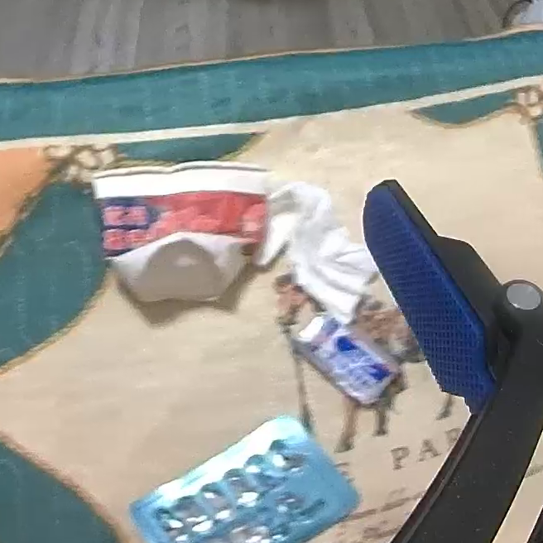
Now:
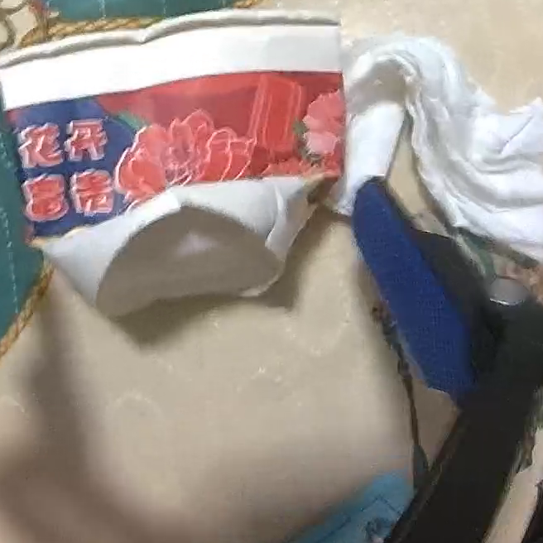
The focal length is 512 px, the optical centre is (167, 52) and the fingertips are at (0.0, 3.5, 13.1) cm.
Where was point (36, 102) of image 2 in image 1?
[114, 196]
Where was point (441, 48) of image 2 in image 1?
[321, 191]
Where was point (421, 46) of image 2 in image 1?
[308, 189]
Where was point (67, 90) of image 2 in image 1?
[130, 192]
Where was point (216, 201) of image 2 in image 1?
[197, 239]
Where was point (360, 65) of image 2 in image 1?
[275, 193]
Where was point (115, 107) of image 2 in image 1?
[153, 202]
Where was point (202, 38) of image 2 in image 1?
[198, 173]
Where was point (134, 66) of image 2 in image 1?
[164, 184]
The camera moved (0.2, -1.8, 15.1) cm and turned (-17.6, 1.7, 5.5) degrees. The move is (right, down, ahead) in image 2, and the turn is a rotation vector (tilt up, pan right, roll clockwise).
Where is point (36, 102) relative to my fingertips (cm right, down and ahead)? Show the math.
Same point in image 1: (114, 196)
Lens distortion: small
Without the rotation = (114, 196) rotated by (17.6, -1.7, -5.5) degrees = (107, 40)
Shift in x = 107 − 36 = 71 px
Pixels from centre = 107 − 167 = -60 px
Depth = (focal length × move right − pixels from centre × move ahead) ÷ shift = (512 × 0.2 − (-60) × 15.1) ÷ 71 = (102.4 − (-906)) ÷ 71 = 1008.4 ÷ 71 = 14.2 cm
Right of the camera = (x − centre x) × depth ÷ focal length = (36 − 167) × 14.2 ÷ 512 = -3.6 cm
Down from the camera = (y − centre y) × depth ÷ focal length = (102 − 52) × 14.2 ÷ 512 = 1.4 cm
From the fingertips = (right, down, depth) − fingertips = (-3.6, 1.4, 14.2) − (0.0, 3.5, 13.1) = (-3.6, -2.1, 1.1) cm
Between the fingers? no
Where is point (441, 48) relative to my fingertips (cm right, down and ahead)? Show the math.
Same point in image 1: (321, 191)
Lens distortion: too large to triangulate
Depth ≈ 14.2 cm
Right of the camera ≈ 8.5 cm
Down from the camera ≈ -0.1 cm
From the fingertips = (right, down, depth) − fingertips = (8.5, -0.1, 14.2) − (0.0, 3.5, 13.1) = (8.5, -3.6, 1.1) cm
Between the fingers? no
